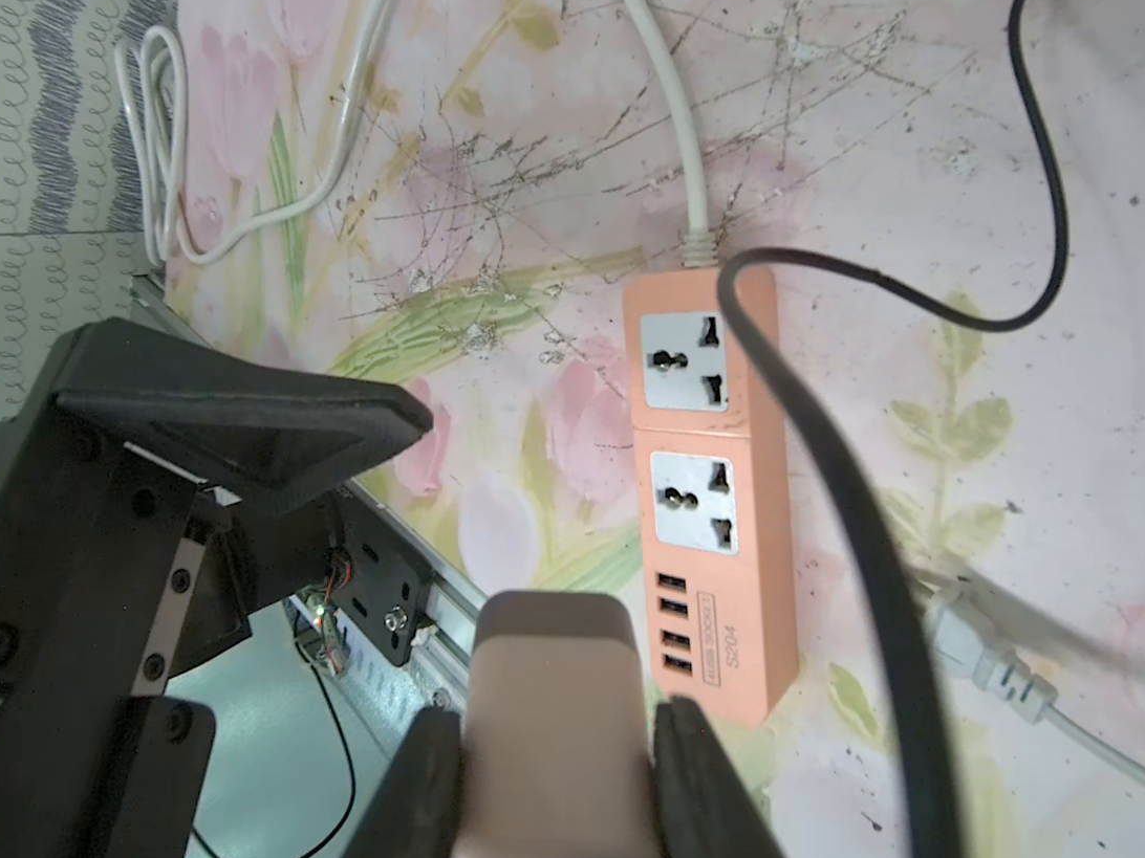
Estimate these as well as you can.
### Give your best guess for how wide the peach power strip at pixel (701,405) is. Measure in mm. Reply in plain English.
Something like 55 mm.

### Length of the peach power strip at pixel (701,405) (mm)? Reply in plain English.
About 158 mm.

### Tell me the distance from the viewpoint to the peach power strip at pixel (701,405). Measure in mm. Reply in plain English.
It's roughly 257 mm from the lens.

